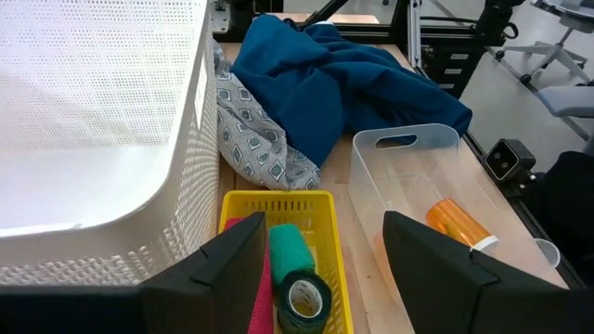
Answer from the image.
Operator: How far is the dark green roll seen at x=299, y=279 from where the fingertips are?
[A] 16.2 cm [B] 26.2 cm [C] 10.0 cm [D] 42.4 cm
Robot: [A]
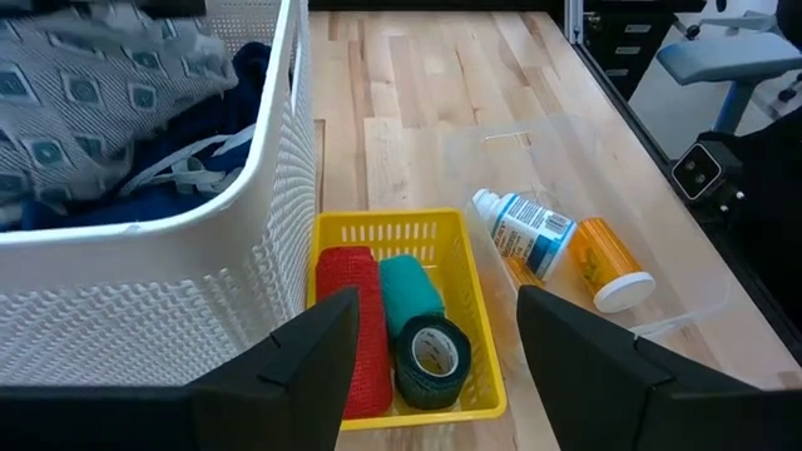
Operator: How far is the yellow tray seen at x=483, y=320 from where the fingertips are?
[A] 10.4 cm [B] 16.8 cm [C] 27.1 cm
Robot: [B]
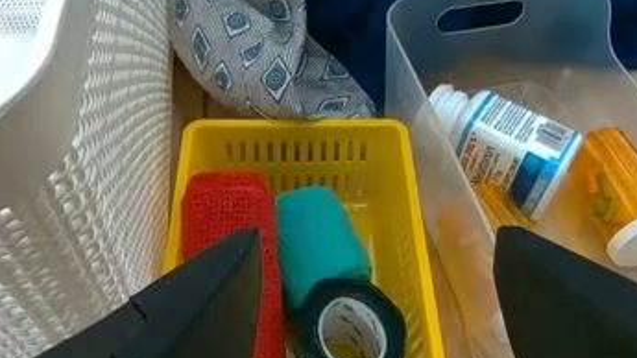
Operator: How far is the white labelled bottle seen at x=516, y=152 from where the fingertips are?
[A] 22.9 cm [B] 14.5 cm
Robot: [A]
